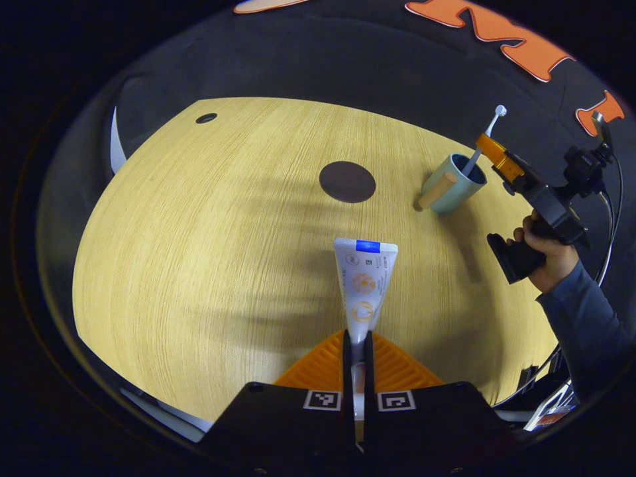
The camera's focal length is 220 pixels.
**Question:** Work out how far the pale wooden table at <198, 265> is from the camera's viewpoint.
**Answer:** 221 millimetres

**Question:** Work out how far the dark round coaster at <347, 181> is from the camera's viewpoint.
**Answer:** 299 millimetres

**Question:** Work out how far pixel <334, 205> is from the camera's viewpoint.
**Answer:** 278 millimetres

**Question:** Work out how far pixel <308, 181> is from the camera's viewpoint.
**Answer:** 293 millimetres

